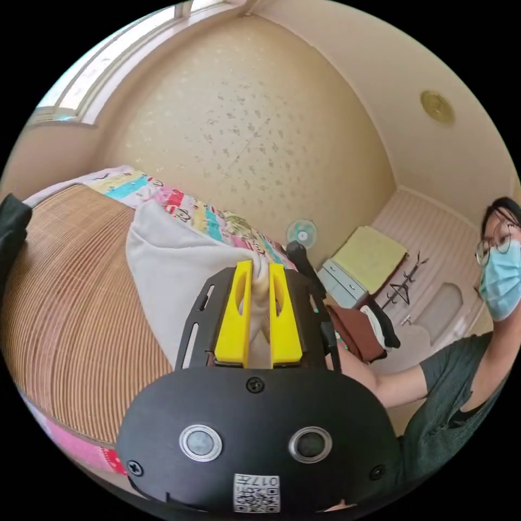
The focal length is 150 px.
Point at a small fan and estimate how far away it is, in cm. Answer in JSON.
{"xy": [302, 233], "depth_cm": 183.0}
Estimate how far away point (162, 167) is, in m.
1.147
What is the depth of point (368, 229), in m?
2.380
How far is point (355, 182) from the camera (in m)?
1.940
